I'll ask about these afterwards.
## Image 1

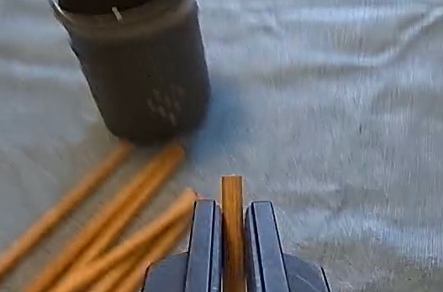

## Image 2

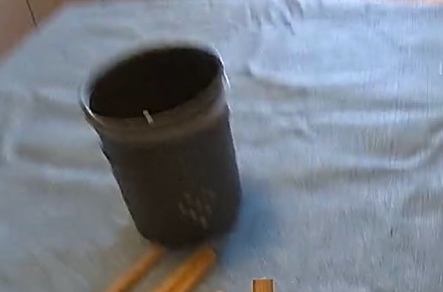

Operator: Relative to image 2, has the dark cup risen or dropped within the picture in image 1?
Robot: risen
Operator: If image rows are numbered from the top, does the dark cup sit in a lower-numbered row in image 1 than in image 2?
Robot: yes
